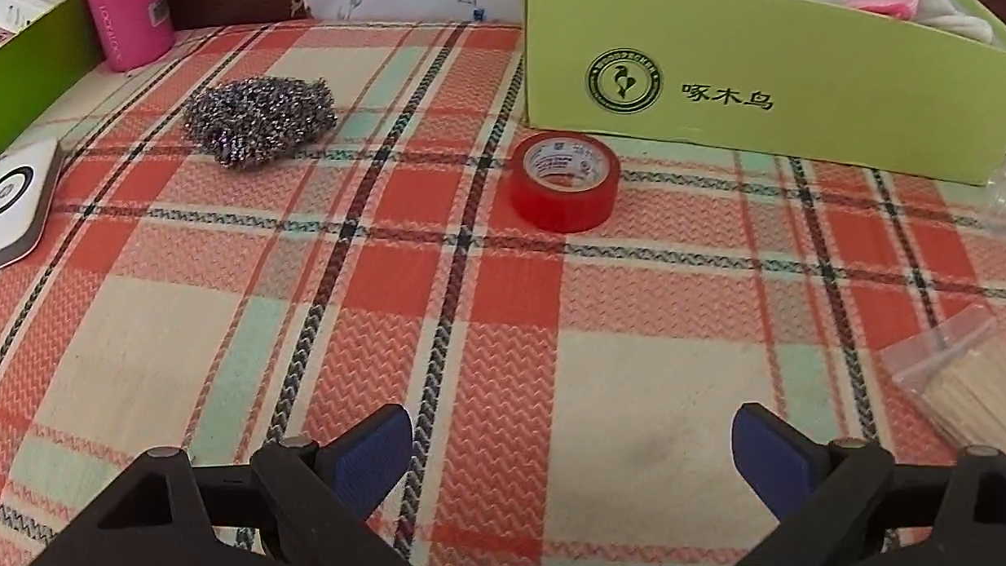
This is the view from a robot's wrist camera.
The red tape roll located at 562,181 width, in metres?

approximately 0.045 metres

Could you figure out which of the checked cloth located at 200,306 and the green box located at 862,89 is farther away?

the green box

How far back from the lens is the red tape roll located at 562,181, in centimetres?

approximately 24.8 centimetres

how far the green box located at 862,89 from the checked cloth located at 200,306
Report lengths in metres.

approximately 0.315 metres

